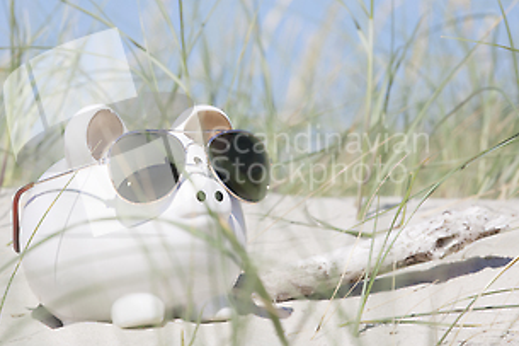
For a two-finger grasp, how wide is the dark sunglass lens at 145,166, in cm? 5.8 centimetres
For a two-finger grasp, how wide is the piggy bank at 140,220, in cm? 20.1 centimetres
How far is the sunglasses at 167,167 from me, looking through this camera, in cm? 61.3 centimetres
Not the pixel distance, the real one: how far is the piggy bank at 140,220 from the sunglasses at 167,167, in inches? 1.8 inches
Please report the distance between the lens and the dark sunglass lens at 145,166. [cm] 61.0 centimetres
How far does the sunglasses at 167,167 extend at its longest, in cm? 19.1 centimetres
